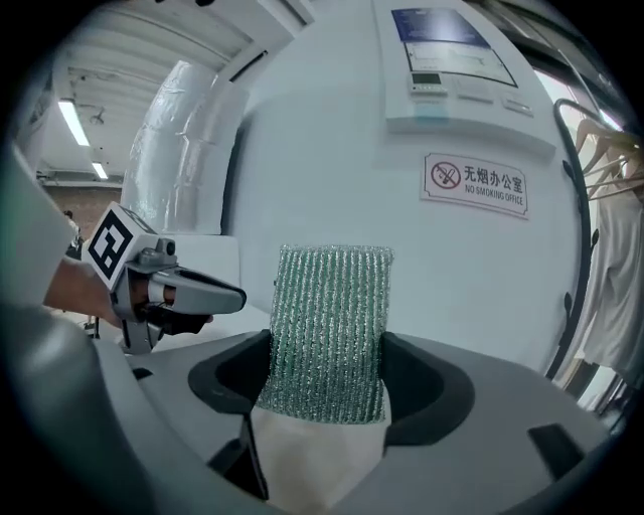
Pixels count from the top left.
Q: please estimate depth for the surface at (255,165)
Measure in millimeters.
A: 504 mm
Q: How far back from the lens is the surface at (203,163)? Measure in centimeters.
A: 41 cm
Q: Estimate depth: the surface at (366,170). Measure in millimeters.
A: 331 mm
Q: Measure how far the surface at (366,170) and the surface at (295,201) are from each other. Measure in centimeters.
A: 22 cm
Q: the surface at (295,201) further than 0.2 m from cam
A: yes
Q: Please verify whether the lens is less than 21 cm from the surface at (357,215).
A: no
